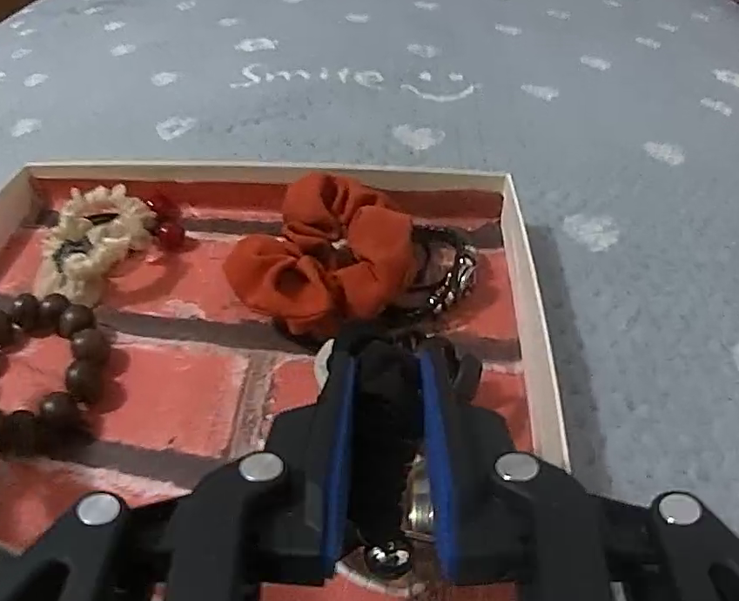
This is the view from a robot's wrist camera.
<question>From the camera, how far is the surface at x=523, y=334?</question>
<answer>around 9.5 inches</answer>
<question>How far does the camera sit from the surface at x=132, y=356?</question>
<answer>around 9.6 inches</answer>
<question>From the surface at x=99, y=316, how far is the surface at x=524, y=395?</question>
<answer>around 8.5 inches</answer>
